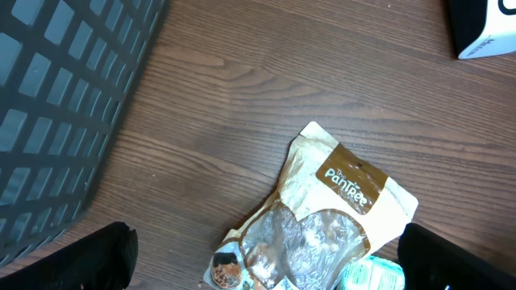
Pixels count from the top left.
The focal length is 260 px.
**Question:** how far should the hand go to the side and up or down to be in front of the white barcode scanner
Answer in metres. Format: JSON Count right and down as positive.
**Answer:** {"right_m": 0.255, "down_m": -0.072}

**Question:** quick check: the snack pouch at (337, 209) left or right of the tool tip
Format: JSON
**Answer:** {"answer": "right"}

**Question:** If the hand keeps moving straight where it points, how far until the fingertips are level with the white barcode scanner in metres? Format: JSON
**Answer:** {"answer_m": 0.259}

